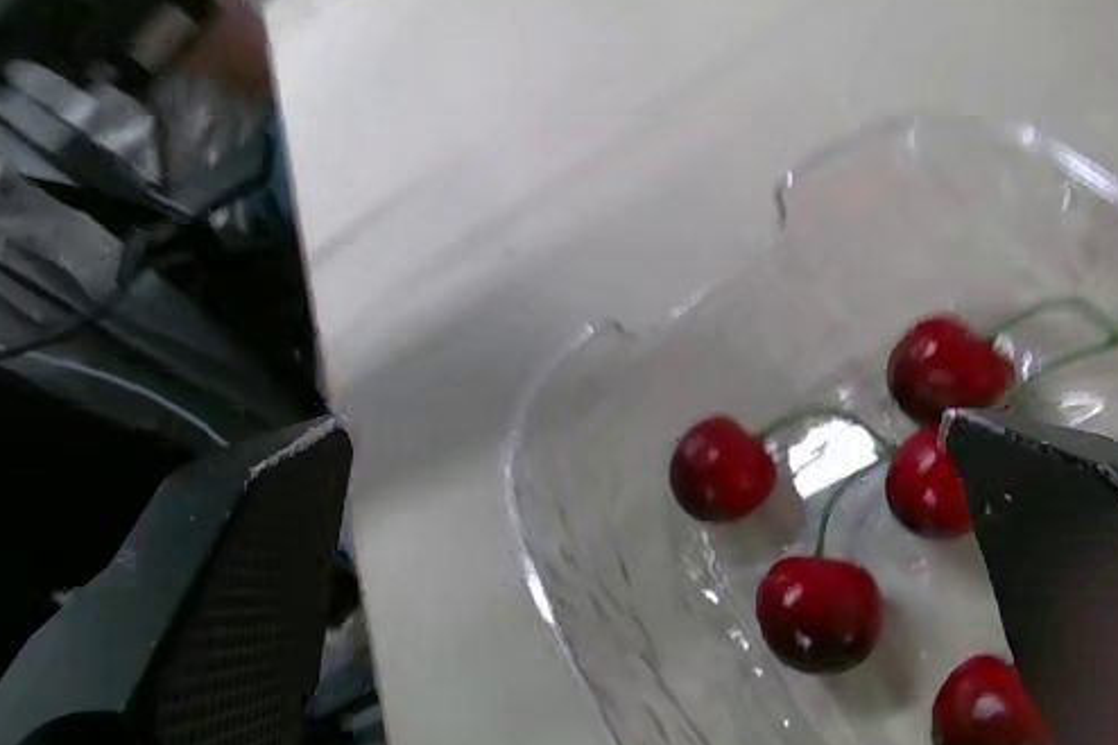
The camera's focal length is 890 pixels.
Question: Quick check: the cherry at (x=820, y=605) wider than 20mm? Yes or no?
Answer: Yes.

